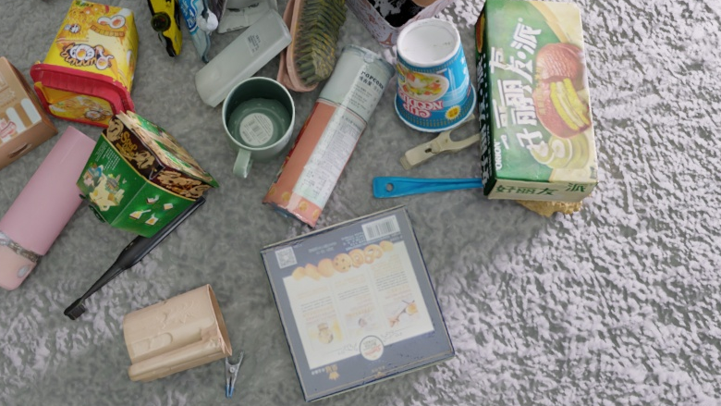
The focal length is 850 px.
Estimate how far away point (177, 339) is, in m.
0.898
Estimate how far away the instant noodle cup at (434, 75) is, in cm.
98.3
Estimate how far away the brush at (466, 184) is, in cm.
101.1
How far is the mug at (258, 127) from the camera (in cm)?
99.0
